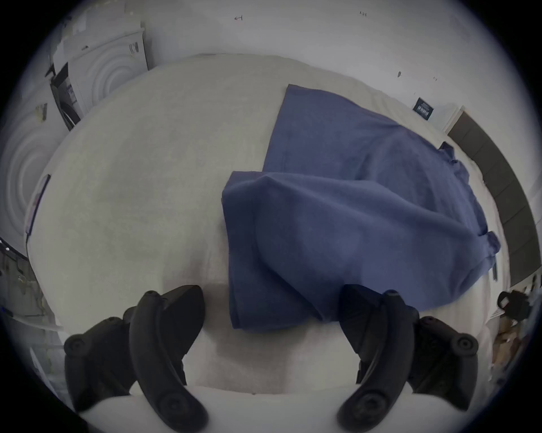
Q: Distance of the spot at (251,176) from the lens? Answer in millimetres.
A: 133 mm
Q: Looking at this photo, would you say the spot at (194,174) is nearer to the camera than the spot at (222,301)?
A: nope
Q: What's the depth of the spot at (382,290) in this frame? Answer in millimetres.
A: 109 mm
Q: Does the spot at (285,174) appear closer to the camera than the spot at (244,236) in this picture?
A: nope
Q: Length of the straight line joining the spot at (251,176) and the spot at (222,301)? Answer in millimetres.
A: 99 mm
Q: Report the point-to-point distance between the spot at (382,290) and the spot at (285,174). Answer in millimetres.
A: 135 mm
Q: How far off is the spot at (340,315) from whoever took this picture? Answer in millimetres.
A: 89 mm
